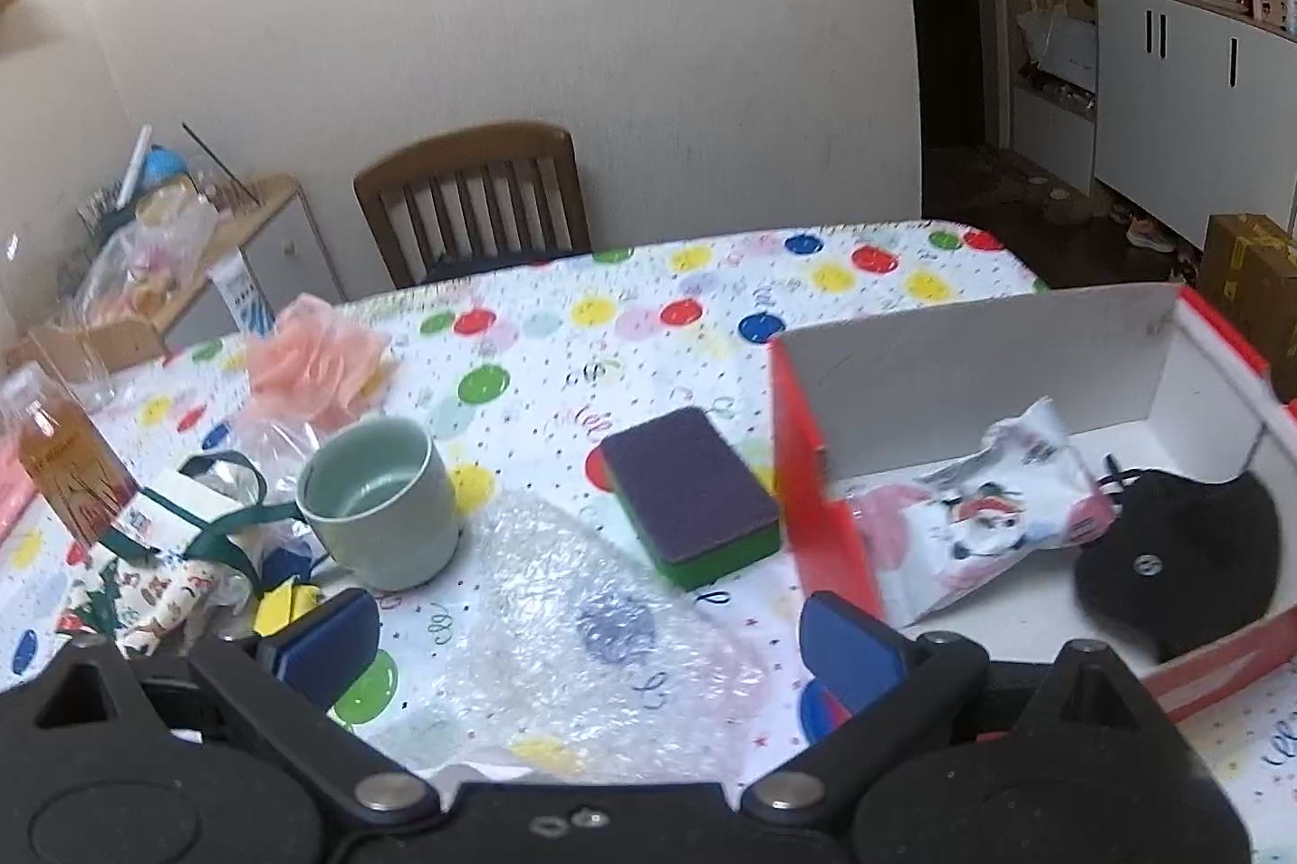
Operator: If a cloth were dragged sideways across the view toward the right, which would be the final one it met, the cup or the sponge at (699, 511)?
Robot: The sponge
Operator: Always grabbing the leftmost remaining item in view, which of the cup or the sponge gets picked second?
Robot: The sponge
